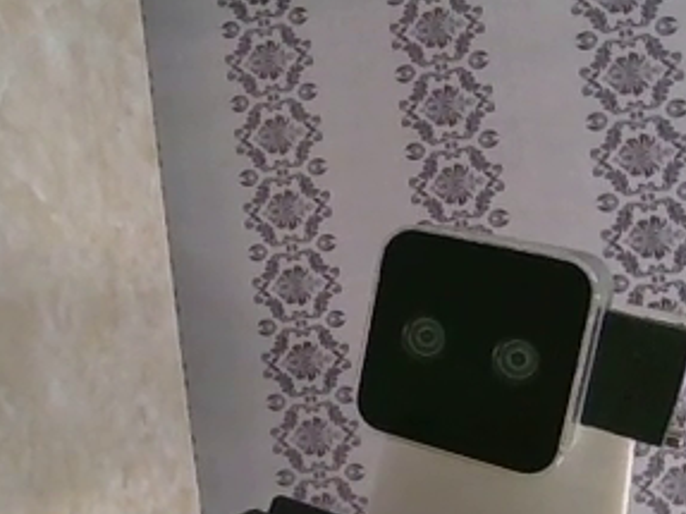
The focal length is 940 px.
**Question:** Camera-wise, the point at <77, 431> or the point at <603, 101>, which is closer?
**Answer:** The point at <77, 431>

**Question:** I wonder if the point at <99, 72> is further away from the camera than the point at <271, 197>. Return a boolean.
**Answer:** False

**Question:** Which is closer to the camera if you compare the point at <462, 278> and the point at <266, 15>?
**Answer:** The point at <462, 278>

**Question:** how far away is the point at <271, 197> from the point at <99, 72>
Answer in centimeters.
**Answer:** ~19.0 cm

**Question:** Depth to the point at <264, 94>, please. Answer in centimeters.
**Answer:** ~74.9 cm

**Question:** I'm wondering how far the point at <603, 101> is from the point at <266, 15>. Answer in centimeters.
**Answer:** ~26.6 cm

